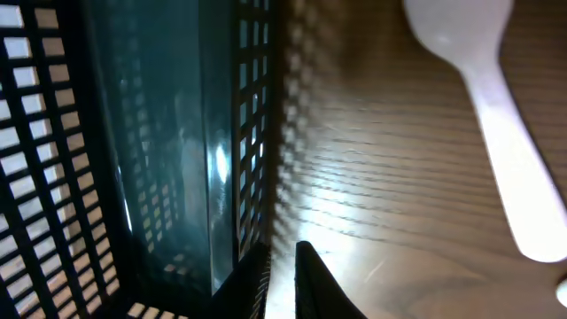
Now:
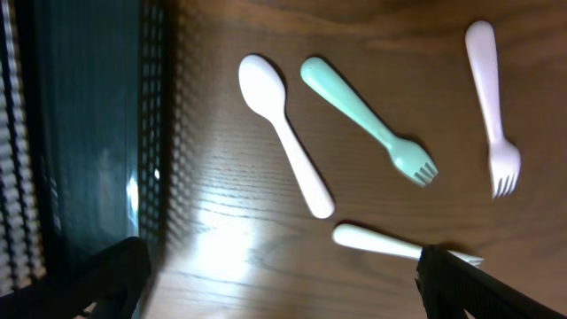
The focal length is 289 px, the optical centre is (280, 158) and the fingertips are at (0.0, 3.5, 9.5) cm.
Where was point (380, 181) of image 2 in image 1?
out of view
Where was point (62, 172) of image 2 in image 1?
[128, 139]
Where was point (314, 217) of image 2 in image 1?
[520, 256]
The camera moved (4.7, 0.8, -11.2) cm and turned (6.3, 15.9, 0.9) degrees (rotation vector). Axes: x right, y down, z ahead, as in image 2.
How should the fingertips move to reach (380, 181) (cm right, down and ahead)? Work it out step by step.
Same point in image 1: out of view, so can't triangulate
Estimated depth ≈ 27.0 cm
Right of the camera = (x - centre x) × depth / focal length = (380 - 280) × 27.0 / 289 = 9.3 cm
Down from the camera = (y - centre y) × depth / focal length = (181 - 158) × 27.0 / 289 = 2.1 cm
From the fingertips = (right, down, depth) - fingertips = (9.3, 2.1, 27.0) - (0.0, 3.5, 9.5) = (9.3, -1.4, 17.5) cm
Between the fingers? no
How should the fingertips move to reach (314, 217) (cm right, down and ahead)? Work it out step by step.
Same point in image 1: (520, 256)
Lens distortion: small
With the camera's turn undone = (520, 256) rotated by (-6.3, -15.9, -0.9) degrees = (415, 271)
Shift in x = 415 - 314 = 101 px
Pixels from centre = 415 - 280 = 135 px
Depth = (focal length × move right - pixels from centre × move ahead) / shift = (289 × 4.7 - 135 × (-11.2)) / 101 = (1358.3 - (-1512)) / 101 = 2870.3 / 101 = 28.4 cm
Right of the camera = (x - centre x) × depth / focal length = (314 - 280) × 28.4 / 289 = 3.3 cm
Down from the camera = (y - centre y) × depth / focal length = (217 - 158) × 28.4 / 289 = 5.8 cm
From the fingertips = (right, down, depth) - fingertips = (3.3, 5.8, 28.4) - (0.0, 3.5, 9.5) = (3.3, 2.3, 18.9) cm
Between the fingers? no
